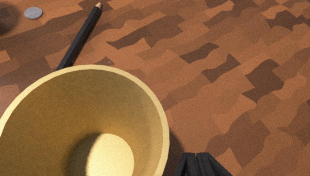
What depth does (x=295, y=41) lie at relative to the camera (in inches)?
10.26

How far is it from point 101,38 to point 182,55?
9.1 centimetres

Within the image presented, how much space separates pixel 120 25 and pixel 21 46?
10.5 cm

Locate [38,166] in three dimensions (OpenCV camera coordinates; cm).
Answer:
(-6.4, 4.3, 11.3)

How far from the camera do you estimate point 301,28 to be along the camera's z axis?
10.84 inches

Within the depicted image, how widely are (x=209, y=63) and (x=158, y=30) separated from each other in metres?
0.070

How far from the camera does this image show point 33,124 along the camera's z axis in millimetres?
109

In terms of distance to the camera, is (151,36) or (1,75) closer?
(1,75)

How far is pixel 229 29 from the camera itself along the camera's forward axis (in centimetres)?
25.8

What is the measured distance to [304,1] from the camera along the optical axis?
30.7cm

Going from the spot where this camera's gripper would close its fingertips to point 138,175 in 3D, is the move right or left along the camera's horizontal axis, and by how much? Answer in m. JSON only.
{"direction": "left", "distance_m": 0.031}

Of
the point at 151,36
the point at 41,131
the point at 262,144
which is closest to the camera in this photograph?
the point at 41,131

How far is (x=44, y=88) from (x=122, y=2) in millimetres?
189

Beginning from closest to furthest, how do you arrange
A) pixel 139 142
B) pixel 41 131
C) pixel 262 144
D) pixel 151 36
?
pixel 41 131 → pixel 139 142 → pixel 262 144 → pixel 151 36

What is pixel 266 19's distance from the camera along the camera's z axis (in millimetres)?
276

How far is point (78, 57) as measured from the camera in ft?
0.690

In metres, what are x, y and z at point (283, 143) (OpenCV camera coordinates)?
(0.119, 0.051, 0.190)

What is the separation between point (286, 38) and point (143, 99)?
23.9 cm

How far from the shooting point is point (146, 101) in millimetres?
111

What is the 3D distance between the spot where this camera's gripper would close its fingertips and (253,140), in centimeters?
11.0

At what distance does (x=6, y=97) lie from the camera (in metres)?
0.181

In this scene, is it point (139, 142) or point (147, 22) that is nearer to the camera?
point (139, 142)

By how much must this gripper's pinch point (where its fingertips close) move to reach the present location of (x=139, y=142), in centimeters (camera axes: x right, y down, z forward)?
(-3.1, 0.2, 4.0)

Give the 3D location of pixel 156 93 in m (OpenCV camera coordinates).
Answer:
(0.001, 0.005, 0.200)

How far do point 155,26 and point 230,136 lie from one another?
0.148m
